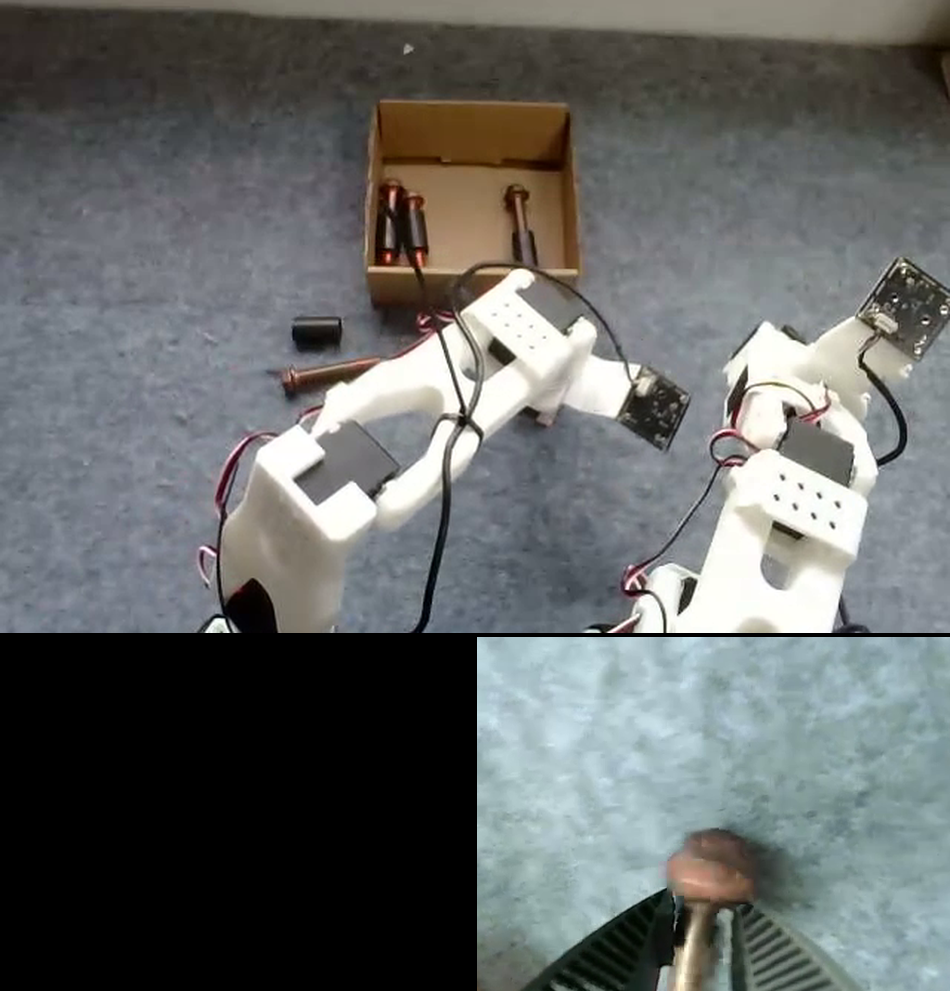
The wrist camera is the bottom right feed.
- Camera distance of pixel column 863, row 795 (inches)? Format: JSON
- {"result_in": 5.2}
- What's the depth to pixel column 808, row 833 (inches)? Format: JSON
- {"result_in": 5.4}
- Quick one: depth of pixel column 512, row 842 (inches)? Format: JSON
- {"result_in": 6.2}
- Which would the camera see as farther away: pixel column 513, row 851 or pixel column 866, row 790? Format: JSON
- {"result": "pixel column 513, row 851"}
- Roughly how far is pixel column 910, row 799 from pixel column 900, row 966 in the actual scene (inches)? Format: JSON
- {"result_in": 2.1}
